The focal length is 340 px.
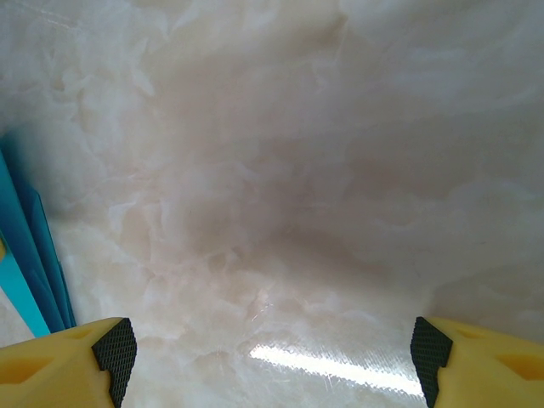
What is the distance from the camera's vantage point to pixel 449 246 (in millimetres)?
93

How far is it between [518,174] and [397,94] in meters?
0.038

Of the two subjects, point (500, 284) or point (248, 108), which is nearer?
point (500, 284)

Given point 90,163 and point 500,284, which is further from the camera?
point 90,163

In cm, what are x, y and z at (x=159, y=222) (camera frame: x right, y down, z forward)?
(-5.0, 0.6, 14.9)

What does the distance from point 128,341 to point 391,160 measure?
9.1 centimetres

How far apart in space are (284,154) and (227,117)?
2.9 centimetres

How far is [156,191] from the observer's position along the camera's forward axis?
14.8 centimetres

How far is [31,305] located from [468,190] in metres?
0.207

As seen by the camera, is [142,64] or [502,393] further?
[142,64]

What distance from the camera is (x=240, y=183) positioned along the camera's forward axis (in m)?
0.126

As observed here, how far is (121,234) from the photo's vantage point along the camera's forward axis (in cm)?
16.3

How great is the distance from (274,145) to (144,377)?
0.425ft

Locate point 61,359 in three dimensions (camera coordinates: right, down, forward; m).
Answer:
(-0.044, 0.032, 0.068)

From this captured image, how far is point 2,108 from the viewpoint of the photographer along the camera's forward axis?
8.38 inches

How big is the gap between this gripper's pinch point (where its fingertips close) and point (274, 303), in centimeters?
2.9

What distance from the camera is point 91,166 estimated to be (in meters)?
0.171

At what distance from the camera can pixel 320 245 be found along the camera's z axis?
112 mm

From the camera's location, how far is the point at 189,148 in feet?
0.451

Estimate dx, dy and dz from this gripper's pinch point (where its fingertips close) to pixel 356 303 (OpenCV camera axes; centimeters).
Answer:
(2.6, -0.5, 1.4)

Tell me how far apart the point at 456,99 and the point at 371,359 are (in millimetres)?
81

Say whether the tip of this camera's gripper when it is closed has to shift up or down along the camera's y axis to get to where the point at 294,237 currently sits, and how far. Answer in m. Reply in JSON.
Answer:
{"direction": "up", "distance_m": 0.025}

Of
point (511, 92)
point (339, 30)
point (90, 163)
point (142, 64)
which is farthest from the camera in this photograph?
point (90, 163)

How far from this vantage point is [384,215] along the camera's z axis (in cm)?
10.1

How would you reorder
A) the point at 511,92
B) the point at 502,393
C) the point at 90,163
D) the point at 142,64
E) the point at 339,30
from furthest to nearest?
the point at 90,163, the point at 142,64, the point at 339,30, the point at 511,92, the point at 502,393

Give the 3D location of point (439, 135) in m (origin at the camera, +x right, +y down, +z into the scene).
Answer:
(0.046, -0.020, 0.092)

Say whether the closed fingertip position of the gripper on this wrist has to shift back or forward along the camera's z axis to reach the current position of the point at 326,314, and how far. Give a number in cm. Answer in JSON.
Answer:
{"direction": "forward", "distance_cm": 1.9}
